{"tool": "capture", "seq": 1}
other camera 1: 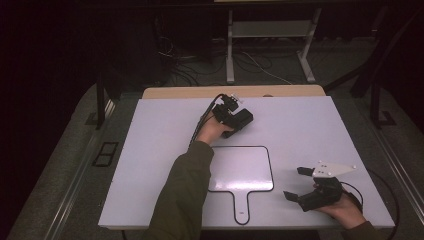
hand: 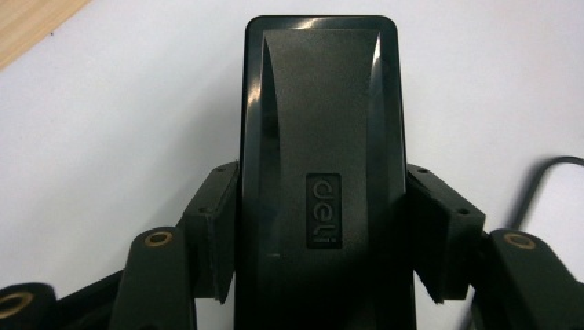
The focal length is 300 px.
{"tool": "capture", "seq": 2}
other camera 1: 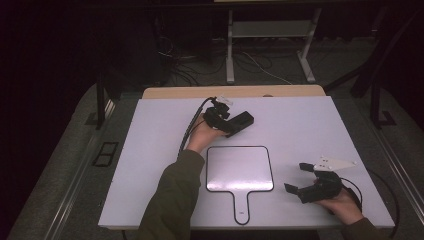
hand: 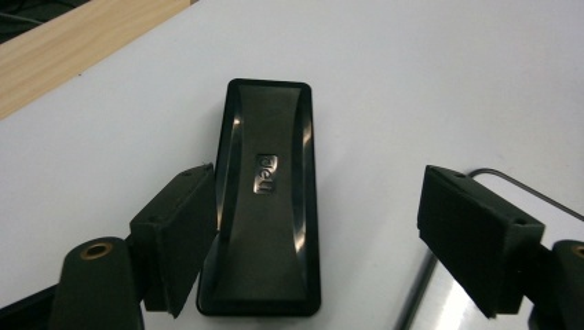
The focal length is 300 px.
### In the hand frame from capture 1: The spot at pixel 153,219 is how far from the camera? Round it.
Around 13 cm.

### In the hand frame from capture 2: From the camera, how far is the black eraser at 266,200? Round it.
14 cm from the camera.

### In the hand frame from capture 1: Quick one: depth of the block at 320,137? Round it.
8 cm or so.

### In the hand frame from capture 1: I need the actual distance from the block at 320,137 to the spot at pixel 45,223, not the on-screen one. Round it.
Roughly 13 cm in a straight line.

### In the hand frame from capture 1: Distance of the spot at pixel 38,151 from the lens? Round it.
The spot at pixel 38,151 sits about 14 cm away.

